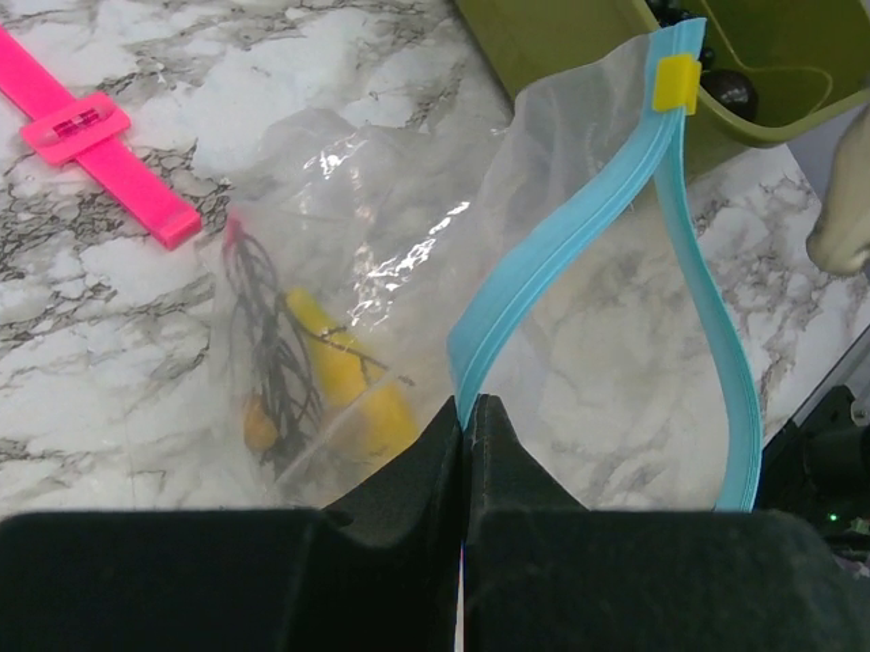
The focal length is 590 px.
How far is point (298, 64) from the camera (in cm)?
41.2
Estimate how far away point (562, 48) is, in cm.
40.2
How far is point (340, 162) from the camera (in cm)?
40.3
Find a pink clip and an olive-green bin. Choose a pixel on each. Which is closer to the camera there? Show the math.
Pink clip: at (75, 125), depth ≈ 32.1 cm
Olive-green bin: at (804, 46), depth ≈ 51.9 cm
Compare the depths: 32.1 < 51.9
Answer: pink clip
